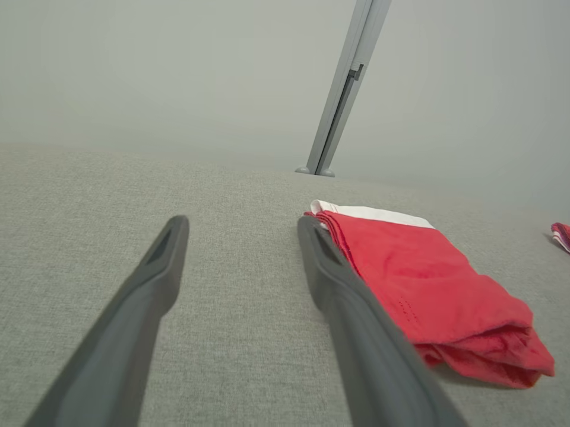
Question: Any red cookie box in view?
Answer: Nope

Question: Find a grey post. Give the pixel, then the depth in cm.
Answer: (340, 95), 69.1 centimetres

